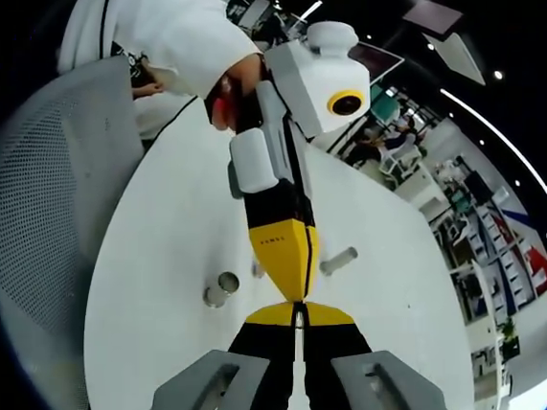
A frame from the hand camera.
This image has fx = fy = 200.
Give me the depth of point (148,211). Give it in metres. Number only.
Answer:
0.226
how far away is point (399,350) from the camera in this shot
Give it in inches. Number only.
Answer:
10.5
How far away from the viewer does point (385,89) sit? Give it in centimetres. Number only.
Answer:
138.4
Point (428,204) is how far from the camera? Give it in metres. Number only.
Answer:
2.900
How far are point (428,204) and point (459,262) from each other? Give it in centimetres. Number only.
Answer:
189.1
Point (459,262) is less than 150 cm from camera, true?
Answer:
no
